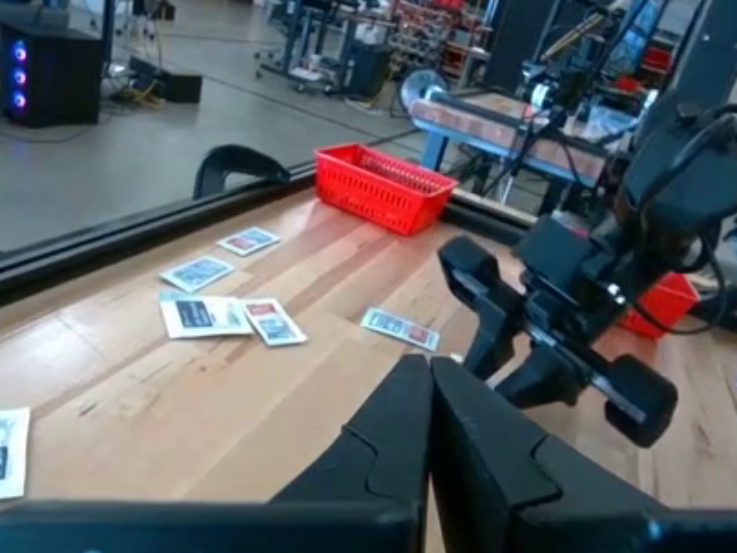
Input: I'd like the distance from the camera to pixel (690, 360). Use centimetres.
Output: Approximately 55.4cm.
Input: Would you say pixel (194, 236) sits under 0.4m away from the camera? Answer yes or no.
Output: no
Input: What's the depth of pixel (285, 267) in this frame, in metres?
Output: It's 0.521m away.
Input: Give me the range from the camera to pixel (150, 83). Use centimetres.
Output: 345.7cm.
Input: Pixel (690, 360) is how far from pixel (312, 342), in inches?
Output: My estimate is 14.7in.
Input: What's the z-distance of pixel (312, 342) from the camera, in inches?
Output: Somewhere near 16.7in.
